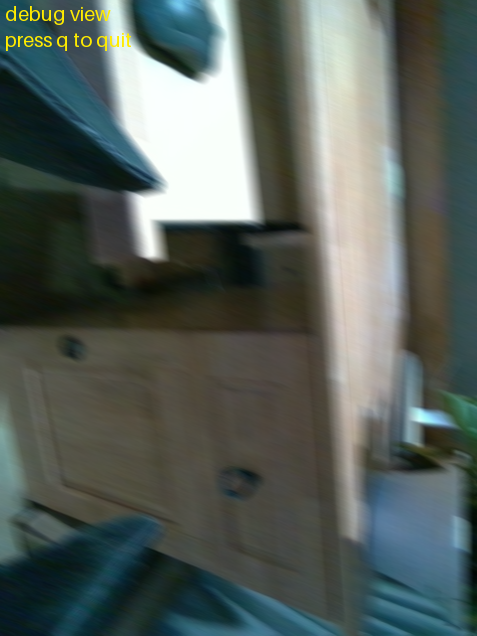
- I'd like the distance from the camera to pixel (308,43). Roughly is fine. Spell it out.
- thirty-eight centimetres
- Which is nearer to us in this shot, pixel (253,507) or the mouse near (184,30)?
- the mouse near (184,30)
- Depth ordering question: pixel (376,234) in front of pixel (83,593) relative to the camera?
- no
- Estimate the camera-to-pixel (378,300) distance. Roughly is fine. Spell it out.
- sixty-two centimetres
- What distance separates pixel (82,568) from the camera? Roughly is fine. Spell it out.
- eight centimetres
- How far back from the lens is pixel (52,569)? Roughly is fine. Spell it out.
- eight centimetres
